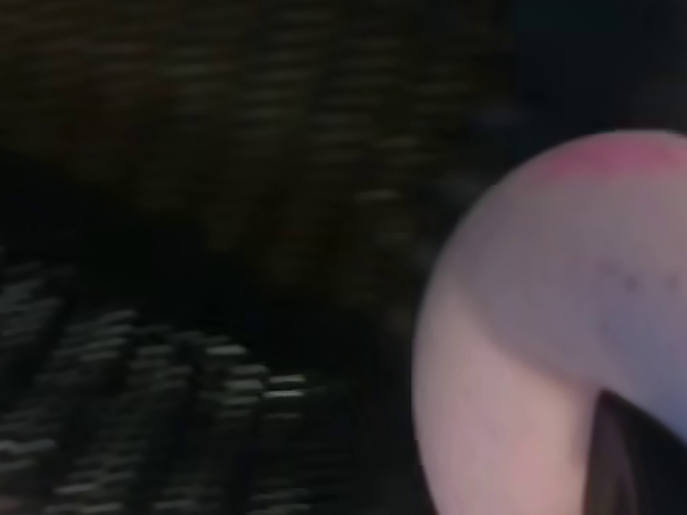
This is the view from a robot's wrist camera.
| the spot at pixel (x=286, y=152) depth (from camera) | 23.6 centimeters |
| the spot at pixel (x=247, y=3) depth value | 22.8 centimeters |
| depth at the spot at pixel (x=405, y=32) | 22.7 centimeters |
